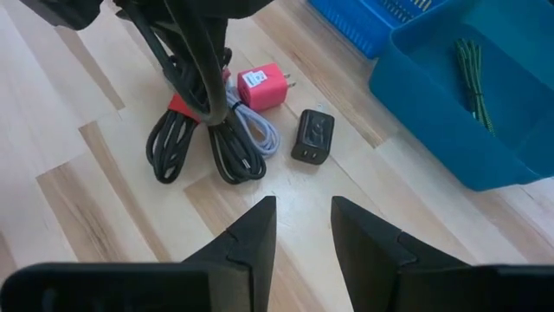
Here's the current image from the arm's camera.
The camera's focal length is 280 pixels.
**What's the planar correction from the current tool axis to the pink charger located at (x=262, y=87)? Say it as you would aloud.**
one inch to the left, then one inch up

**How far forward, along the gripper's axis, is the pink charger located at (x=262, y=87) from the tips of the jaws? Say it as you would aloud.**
seven inches

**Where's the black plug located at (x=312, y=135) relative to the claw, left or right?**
right

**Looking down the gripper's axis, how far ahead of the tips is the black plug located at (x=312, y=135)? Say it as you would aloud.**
six inches

